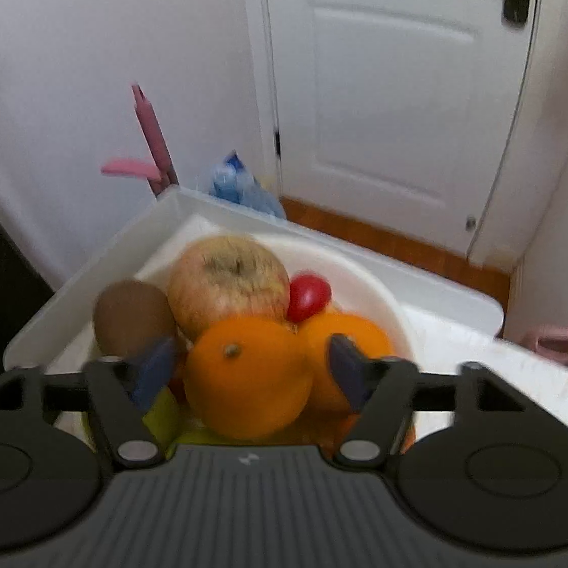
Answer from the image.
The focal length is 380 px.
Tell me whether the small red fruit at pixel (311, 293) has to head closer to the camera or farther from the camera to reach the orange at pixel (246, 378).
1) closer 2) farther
1
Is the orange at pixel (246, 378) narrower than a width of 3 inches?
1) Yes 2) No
1
